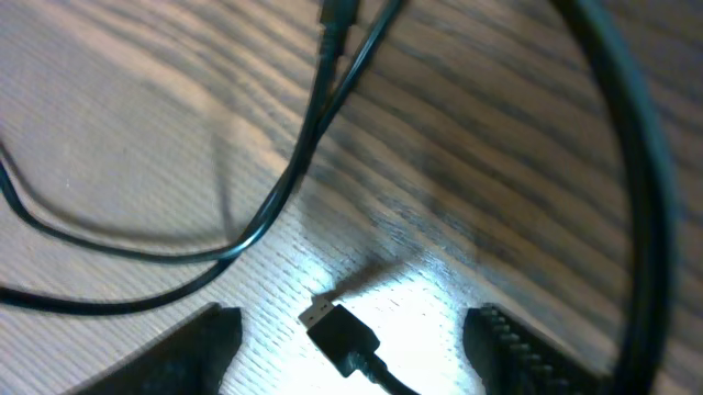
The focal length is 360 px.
* **camera-to-pixel (276, 209) distance:** 0.131m
* **pixel (682, 167) distance from viewpoint:** 0.099m
* **pixel (387, 217) depth (from camera):** 0.122m
* **closest between pixel (129, 372) and pixel (411, 210):** pixel (129, 372)
* **estimated depth of pixel (19, 369):** 0.182m
